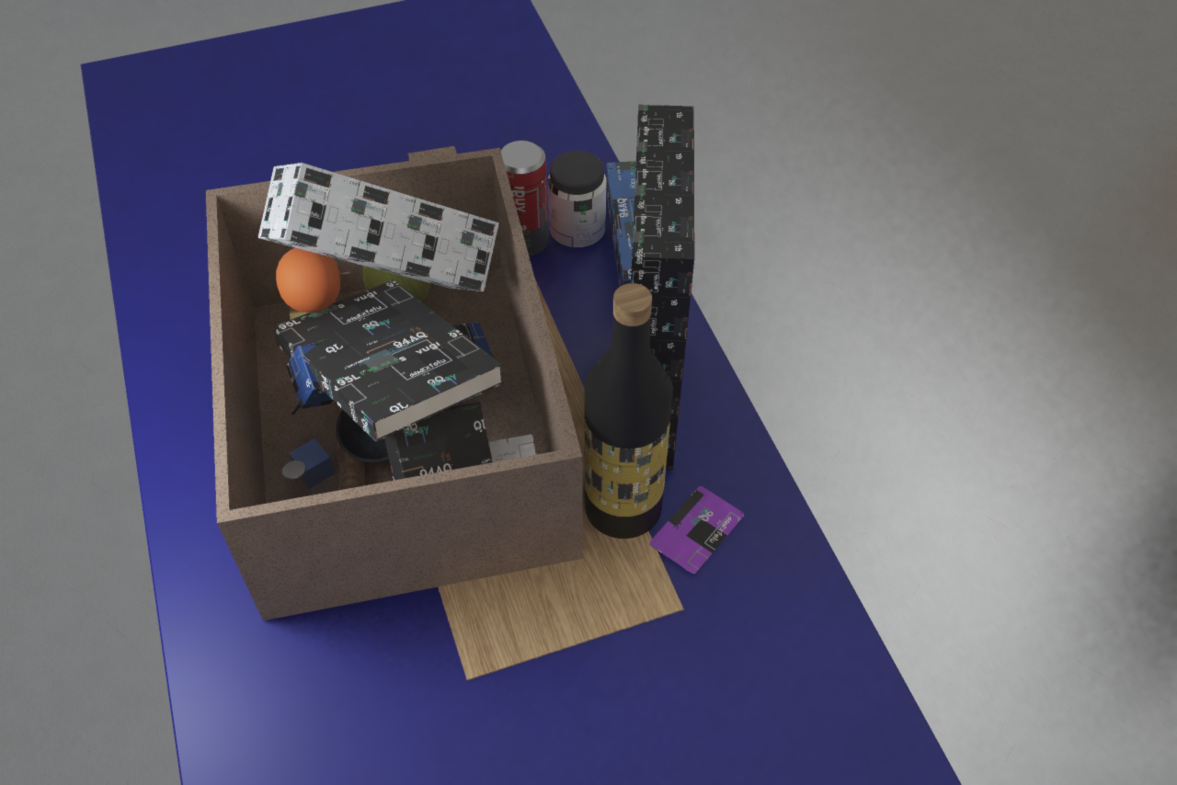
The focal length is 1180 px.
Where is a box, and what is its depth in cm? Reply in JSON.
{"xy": [377, 227], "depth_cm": 107.3}
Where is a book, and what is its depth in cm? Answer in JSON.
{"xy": [389, 358], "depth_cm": 108.4}
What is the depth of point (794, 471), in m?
2.29
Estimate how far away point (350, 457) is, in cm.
115.6
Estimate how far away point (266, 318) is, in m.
1.30
